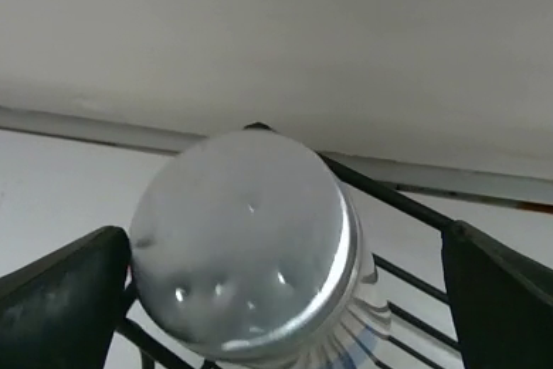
left or right of the jaws: the silver-lidded bottle @ x=237, y=259
1: left
2: right
1
Tell me the distance from the viewpoint to the silver-lidded bottle @ x=237, y=259.
1: 13 centimeters
2: 29 centimeters
1
